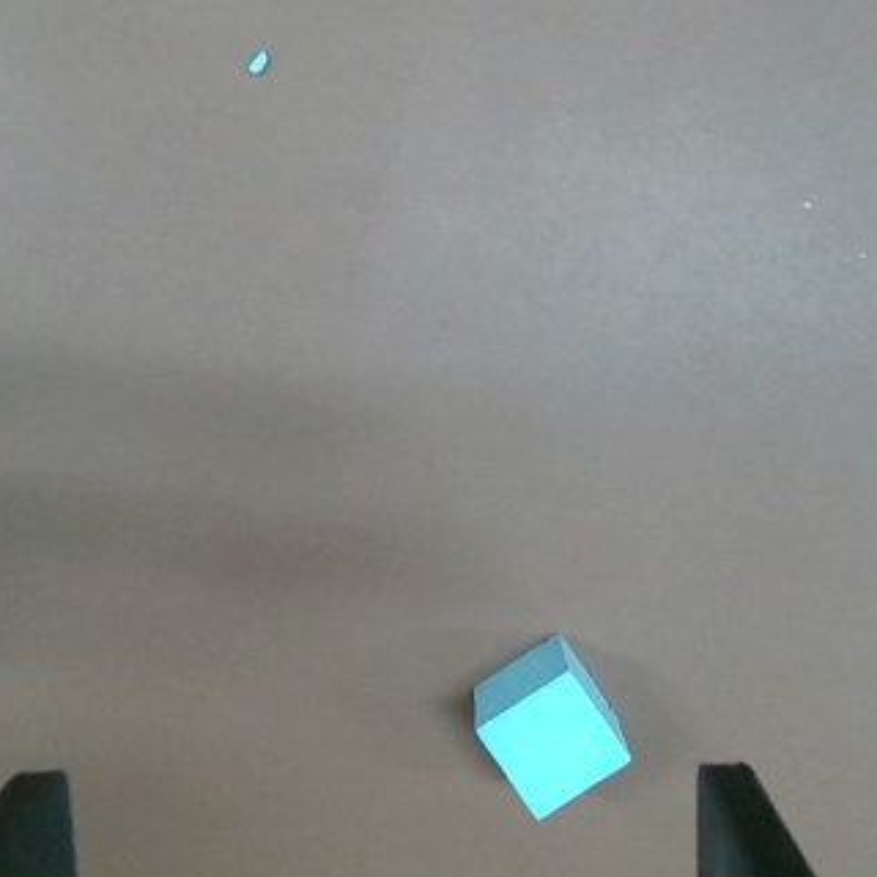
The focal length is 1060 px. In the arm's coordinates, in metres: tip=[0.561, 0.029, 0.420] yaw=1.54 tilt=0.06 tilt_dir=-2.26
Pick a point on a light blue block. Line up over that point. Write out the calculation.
Light blue block: pixel (546, 719)
Going straight down, the gripper lands at: (465, 439)
Offset right in the image ≈ 0.041 m
Offset up in the image ≈ -0.136 m
Image right, in the arm's axes = (cos(yaw), sin(yaw)) = (cos(1.54), sin(1.54)) = (0.031, 1.000)
Image up, in the arm's axes = (-sin(yaw), cos(yaw)) = (-1.000, 0.031)
Move = offset right * image right + offset up * image up = 0.041 * (0.031, 1.000) + (-0.136) * (-1.000, 0.031) = (0.137, 0.037) m
Goal = tip + move = (0.561, 0.029) + (0.137, 0.037) = (0.698, 0.066) m
Length of the move = sqrt(0.137^2 + 0.037^2) = 0.142 m
Lined up to begin with (within 0.02 m)? 0.142 >= 0.02, so no
